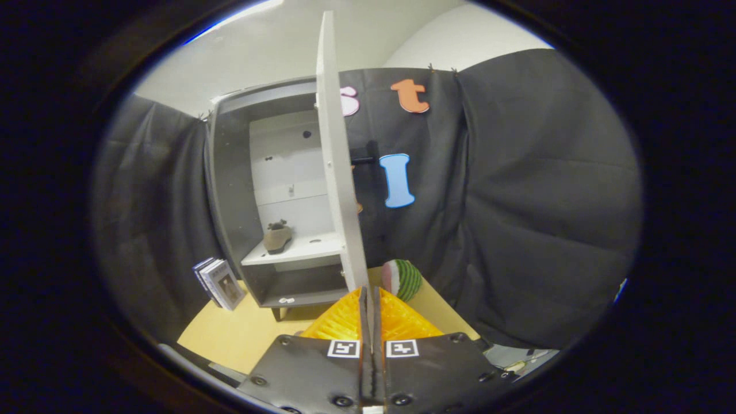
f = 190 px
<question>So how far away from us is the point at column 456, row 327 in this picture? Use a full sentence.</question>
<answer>The point at column 456, row 327 sits 0.238 m from the camera.</answer>
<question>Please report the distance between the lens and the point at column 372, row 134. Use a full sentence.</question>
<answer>Along the camera's viewing axis, the point at column 372, row 134 is 0.910 m out.</answer>
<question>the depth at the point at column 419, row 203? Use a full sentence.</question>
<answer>Relative to the camera, the point at column 419, row 203 sits at a depth of 0.996 m.</answer>
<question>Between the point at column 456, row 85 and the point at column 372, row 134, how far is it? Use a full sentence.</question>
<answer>The point at column 456, row 85 lies at a distance from the point at column 372, row 134 of about 0.647 m.</answer>
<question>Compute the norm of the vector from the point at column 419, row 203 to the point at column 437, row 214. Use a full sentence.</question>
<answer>distance from the point at column 419, row 203 to the point at column 437, row 214 is roughly 0.130 m</answer>
